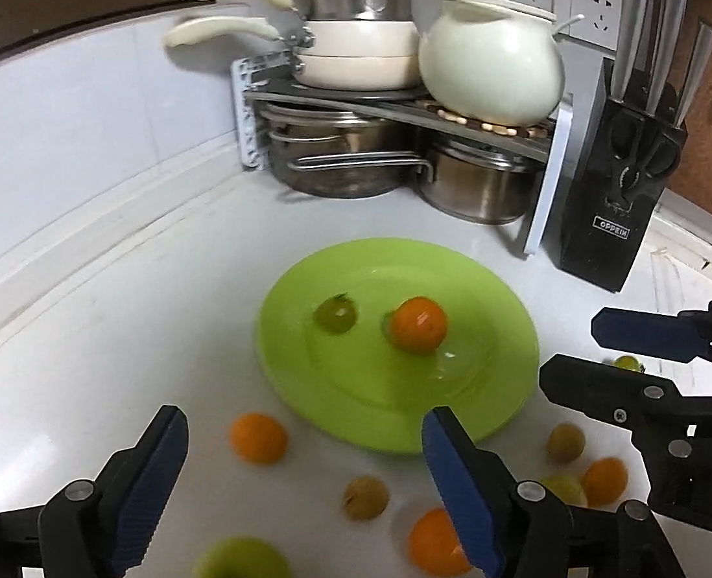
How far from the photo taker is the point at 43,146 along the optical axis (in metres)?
0.289

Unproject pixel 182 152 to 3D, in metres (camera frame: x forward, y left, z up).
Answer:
(0.458, 0.218, 0.179)

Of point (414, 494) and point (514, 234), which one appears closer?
point (414, 494)

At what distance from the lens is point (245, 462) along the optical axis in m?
0.229

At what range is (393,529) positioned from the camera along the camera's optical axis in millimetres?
202

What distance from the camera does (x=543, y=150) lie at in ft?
1.088

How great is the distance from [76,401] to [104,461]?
6.5 cm

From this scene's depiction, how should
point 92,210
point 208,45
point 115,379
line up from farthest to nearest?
point 208,45, point 92,210, point 115,379

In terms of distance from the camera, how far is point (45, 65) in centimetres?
25.1

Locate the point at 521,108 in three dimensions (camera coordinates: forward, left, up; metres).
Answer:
(0.330, -0.161, 0.171)

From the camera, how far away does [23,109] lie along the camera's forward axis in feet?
0.828

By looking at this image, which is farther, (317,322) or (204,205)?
(204,205)

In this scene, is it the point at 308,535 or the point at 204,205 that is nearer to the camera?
the point at 308,535

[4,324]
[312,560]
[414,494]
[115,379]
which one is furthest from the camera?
[4,324]

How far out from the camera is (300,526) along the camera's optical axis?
0.657ft

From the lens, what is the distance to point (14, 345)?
27.7 centimetres

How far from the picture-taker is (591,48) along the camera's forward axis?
38.7 cm

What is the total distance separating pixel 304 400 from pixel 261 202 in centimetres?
30.4

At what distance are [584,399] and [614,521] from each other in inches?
2.30

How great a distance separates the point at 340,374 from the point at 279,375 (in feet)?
0.150

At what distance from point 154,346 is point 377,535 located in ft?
0.740

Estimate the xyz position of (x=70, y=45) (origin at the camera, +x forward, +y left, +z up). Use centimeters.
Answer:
(26.5, 27.2, 25.2)

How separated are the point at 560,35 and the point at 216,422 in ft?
1.934
